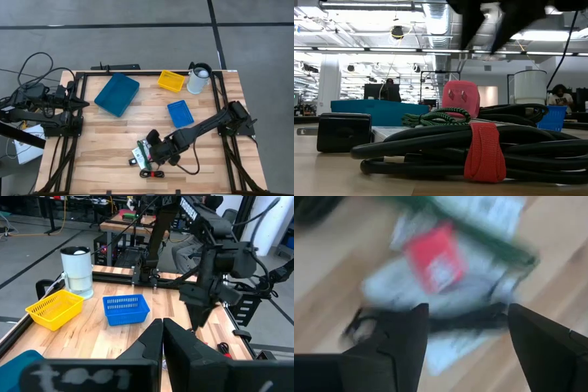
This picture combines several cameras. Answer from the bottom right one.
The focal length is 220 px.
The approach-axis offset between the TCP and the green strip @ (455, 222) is 95 millimeters.
